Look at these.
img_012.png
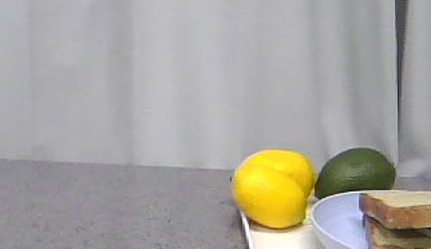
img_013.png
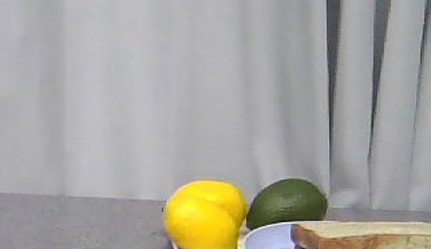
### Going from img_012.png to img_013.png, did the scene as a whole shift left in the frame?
yes

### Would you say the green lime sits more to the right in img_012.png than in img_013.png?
yes

